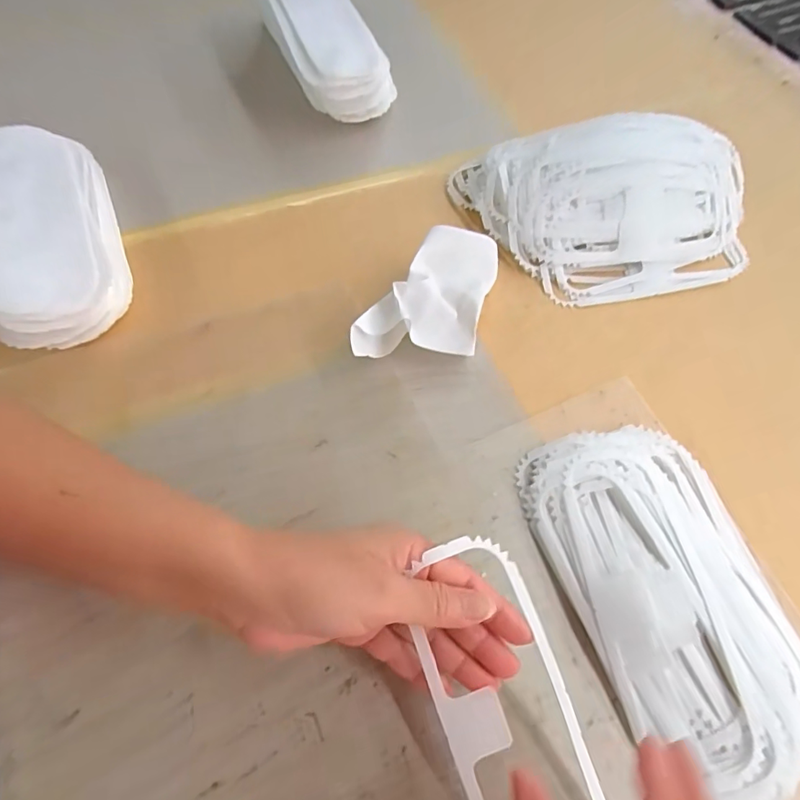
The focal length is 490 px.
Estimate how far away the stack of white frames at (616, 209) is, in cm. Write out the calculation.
Edge pixels: (453, 201), (737, 151)
Real size ≈ 25.8 cm
Size in the image = √((737 − 453)² + (201 − 151)²) = 288 px
Depth = focal length × real size ÷ size in the image = 490 × 25.8 ÷ 288 = 43.9 cm
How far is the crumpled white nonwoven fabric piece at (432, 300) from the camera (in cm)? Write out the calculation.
Edge pixels: (354, 354), (495, 243)
Real size ≈ 14.0 cm
Size in the image = √((495 − 354)² + (354 − 243)²) = 179 px
Depth = focal length × real size ÷ size in the image = 490 × 14.0 ÷ 179 = 38.3 cm
